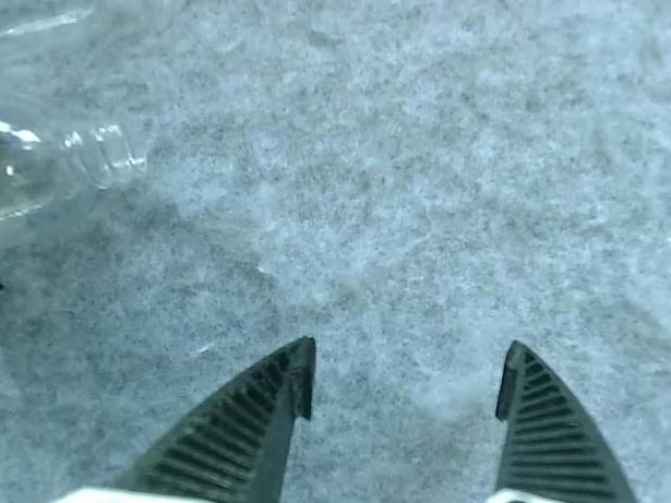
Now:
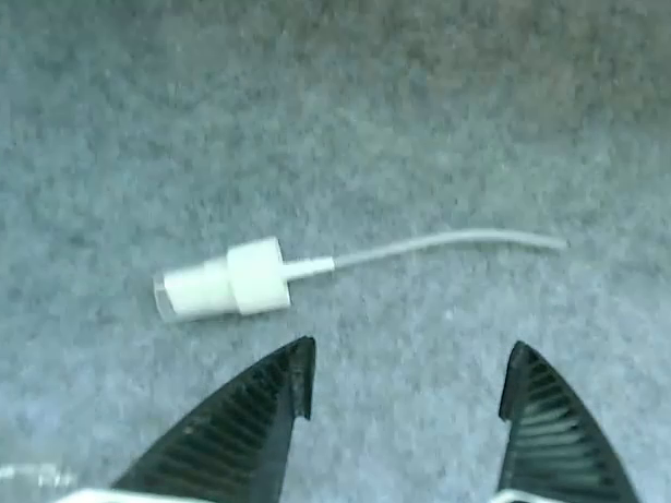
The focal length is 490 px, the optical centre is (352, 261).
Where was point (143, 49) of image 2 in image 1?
out of view
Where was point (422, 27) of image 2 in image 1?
out of view
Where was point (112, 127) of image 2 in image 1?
out of view
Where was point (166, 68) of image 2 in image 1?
out of view
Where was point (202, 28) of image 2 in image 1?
out of view
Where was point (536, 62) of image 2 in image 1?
out of view
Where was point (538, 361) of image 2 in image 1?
on the gripper
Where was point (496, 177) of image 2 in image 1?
out of view
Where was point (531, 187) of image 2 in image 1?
out of view
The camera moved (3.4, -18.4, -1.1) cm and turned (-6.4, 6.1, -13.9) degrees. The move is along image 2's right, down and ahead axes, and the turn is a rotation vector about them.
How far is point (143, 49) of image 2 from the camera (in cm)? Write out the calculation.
Match in image 1: out of view, so can't triangulate
Depth ≈ 17.9 cm
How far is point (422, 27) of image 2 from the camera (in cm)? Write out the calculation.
Match in image 1: out of view, so can't triangulate
Depth ≈ 19.1 cm
